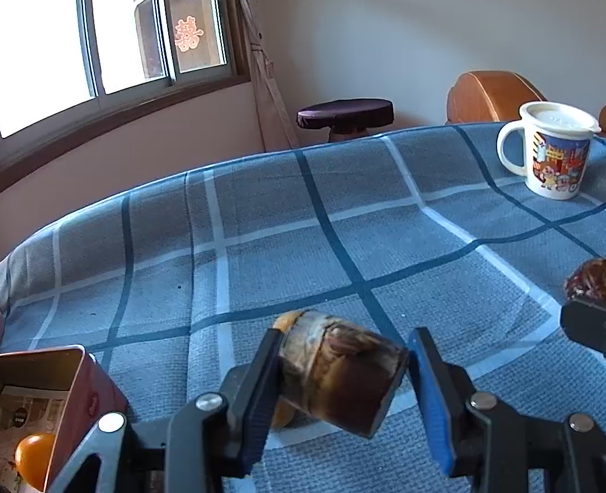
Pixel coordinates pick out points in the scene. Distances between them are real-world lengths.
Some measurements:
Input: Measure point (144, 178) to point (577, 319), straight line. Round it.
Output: The distance is about 156 centimeters.
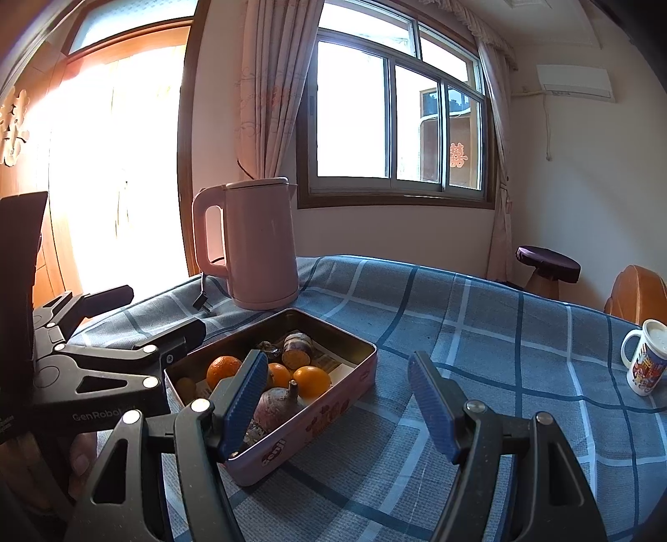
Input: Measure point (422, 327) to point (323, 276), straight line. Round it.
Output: The distance is about 23 centimeters.
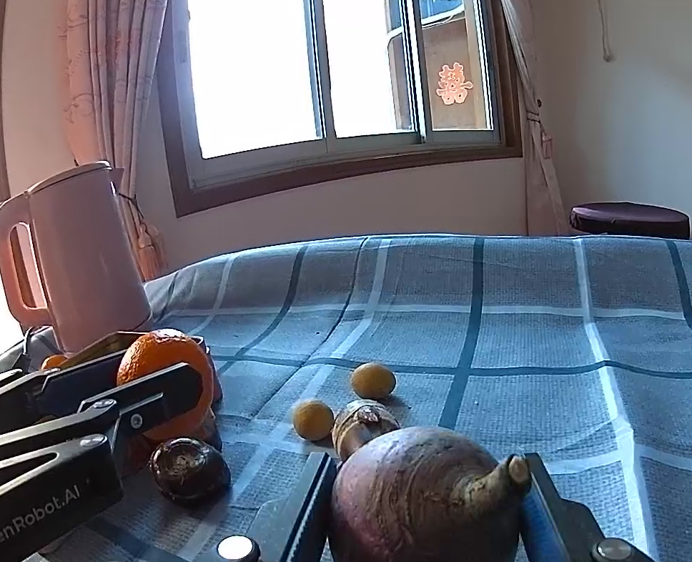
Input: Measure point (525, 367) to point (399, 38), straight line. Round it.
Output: The distance is about 191 centimeters.
